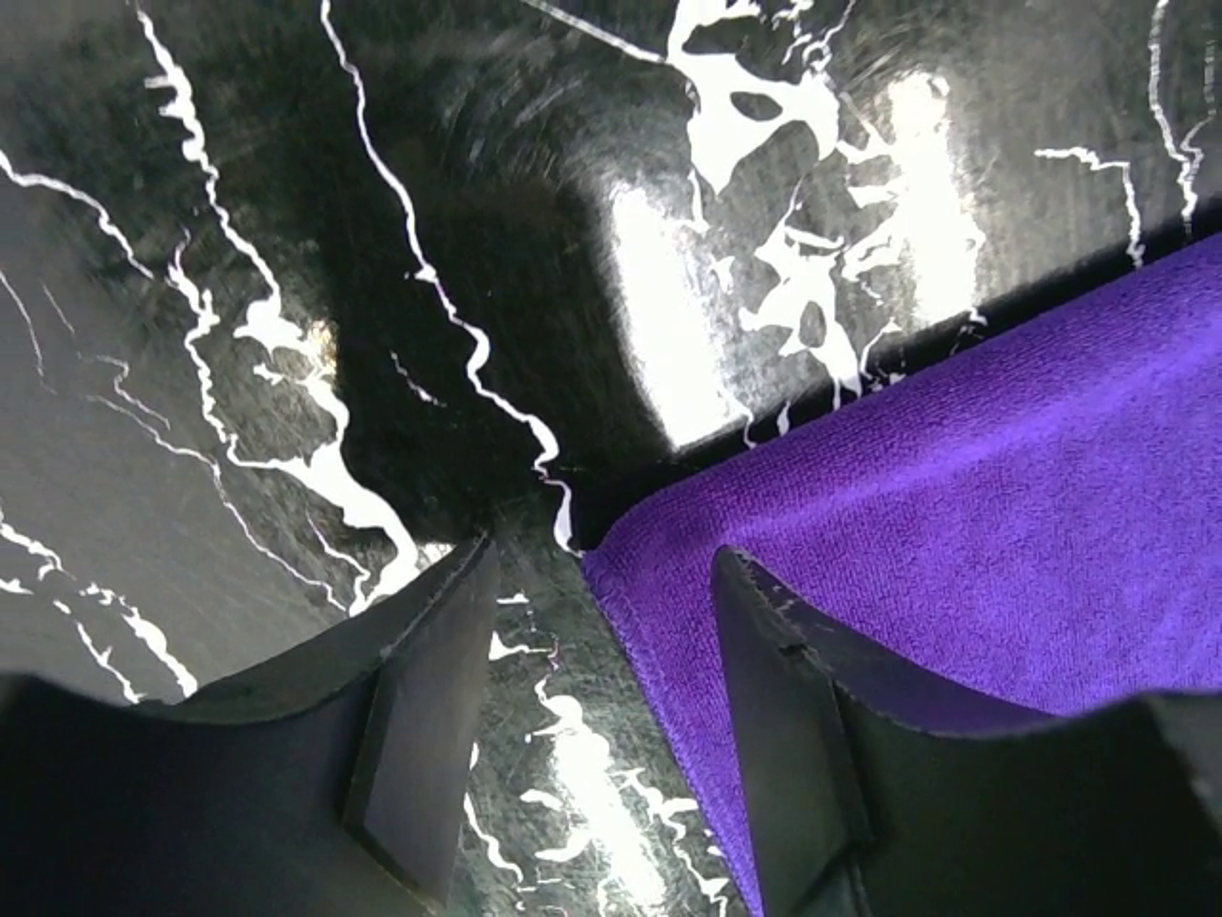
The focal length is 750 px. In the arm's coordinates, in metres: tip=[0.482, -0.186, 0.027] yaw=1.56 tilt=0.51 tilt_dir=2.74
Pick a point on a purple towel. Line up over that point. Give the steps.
Purple towel: pixel (1007, 516)
Spot straight below the gripper: (604, 562)
Error right in the picture ≈ 0.092 m
Error up in the picture ≈ 0.002 m
Picture right, in the arm's axes = (cos(yaw), sin(yaw)) = (cos(1.56), sin(1.56)) = (0.011, 1.000)
Picture up, in the arm's axes = (-sin(yaw), cos(yaw)) = (-1.000, 0.011)
Move = error right * picture right + error up * picture up = 0.092 * (0.011, 1.000) + 0.002 * (-1.000, 0.011) = (-0.001, 0.092) m
Goal = tip + move = (0.482, -0.186) + (-0.001, 0.092) = (0.481, -0.094) m
Distance to move = sqrt((-0.001)^2 + 0.092^2) = 0.092 m
Lined up before the move (within 0.02 m)? 0.092 >= 0.02, so no
